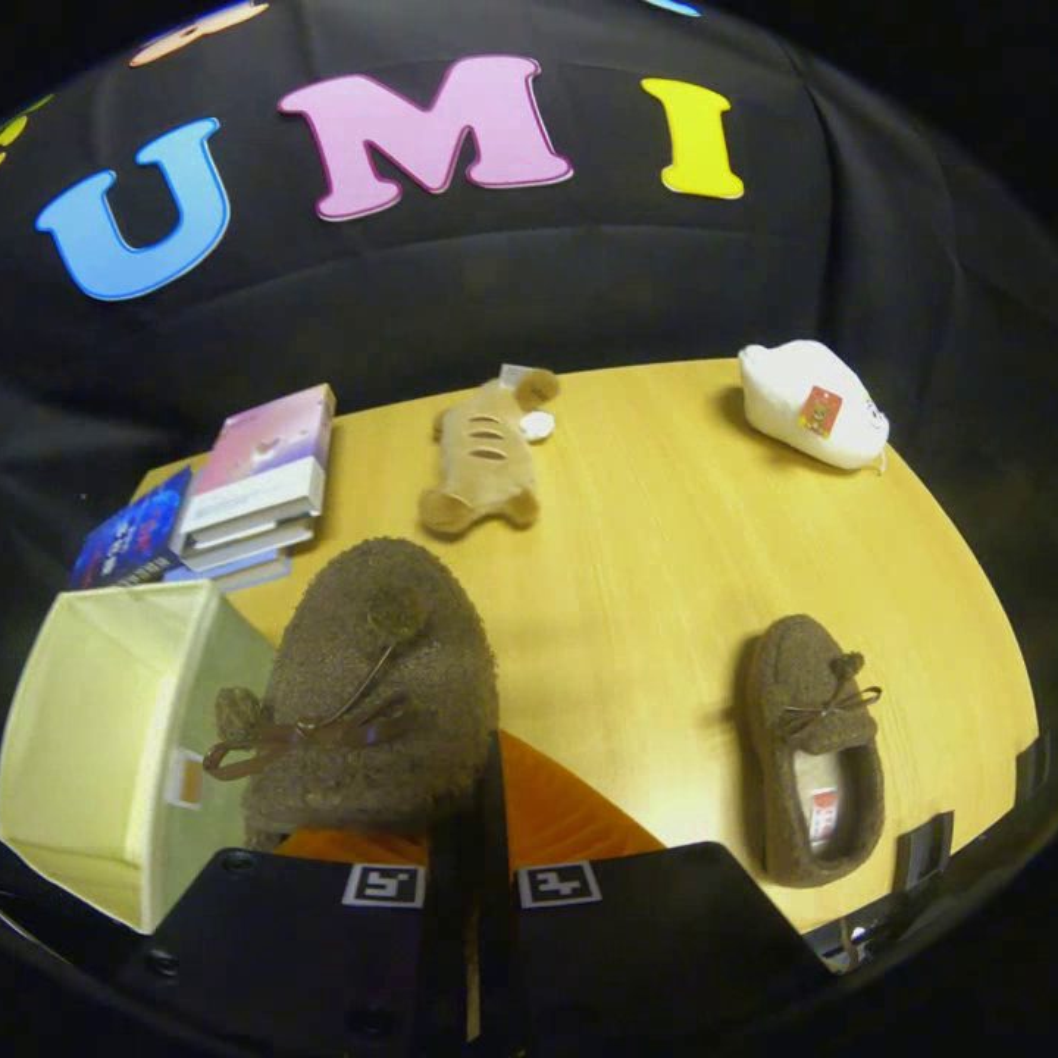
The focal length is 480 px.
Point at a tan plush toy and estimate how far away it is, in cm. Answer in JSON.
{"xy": [482, 456], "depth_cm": 46.3}
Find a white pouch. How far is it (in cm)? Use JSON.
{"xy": [814, 404], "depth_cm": 37.1}
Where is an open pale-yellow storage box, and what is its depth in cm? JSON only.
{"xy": [100, 736], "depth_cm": 29.9}
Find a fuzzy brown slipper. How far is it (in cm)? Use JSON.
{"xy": [381, 685], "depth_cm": 12.5}
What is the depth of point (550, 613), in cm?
39.5
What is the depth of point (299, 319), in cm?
60.5
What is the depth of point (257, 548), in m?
0.470
